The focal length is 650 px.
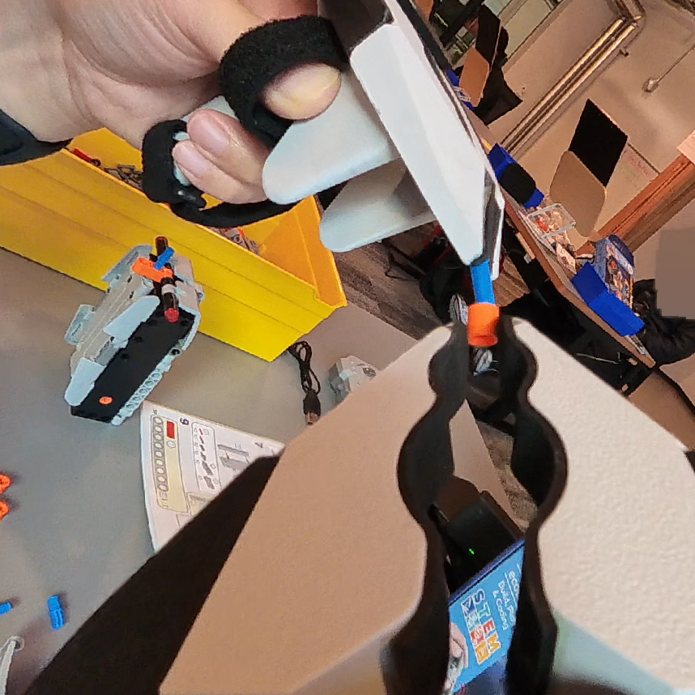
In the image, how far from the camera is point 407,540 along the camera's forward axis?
8.0 centimetres

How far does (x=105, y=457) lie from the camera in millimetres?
470

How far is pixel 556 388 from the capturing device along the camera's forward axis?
10.3 centimetres

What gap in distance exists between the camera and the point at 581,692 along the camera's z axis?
0.064 m

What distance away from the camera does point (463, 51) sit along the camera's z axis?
3854mm

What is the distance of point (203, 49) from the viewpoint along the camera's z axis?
0.711 feet

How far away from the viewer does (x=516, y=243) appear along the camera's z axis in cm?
275.6

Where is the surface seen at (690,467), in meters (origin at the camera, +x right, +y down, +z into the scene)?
(0.049, 0.017, 0.083)

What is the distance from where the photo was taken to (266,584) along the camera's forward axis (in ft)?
0.256

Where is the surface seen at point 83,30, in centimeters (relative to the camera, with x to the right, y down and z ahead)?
(-7.5, -9.6, 23.1)

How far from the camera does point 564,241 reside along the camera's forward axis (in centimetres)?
284.1

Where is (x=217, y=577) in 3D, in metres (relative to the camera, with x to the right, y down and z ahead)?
(-0.014, 0.027, 0.080)
